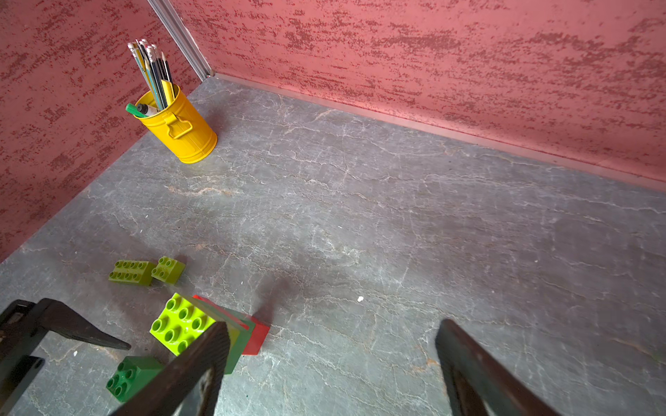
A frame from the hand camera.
Operator: Tell me the distance between the camera and the loose dark-green brick @ (132, 374). Measure in inches. Digits only.
Robot: 10.5
Operator: If you measured from the camera, would point (568, 95) or point (133, 312) be closer?
Robot: point (568, 95)
Operator: Is point (357, 215) farther from the camera than point (329, 119)? (yes/no)
Robot: No.
Operator: For this image, determine the depth of point (320, 31). Measure in inches. Digits only.
Robot: 15.9
Operator: Report the depth value at point (234, 151). Measure in inches. Digits only.
Robot: 19.2
Operator: does point (347, 227) sit further than 10 inches away from the lens
(yes/no)
Robot: Yes.
Operator: Between the loose dark-green brick @ (132, 374) and point (568, 95), how far is it? Measure in inches. Digits only.
Robot: 23.5
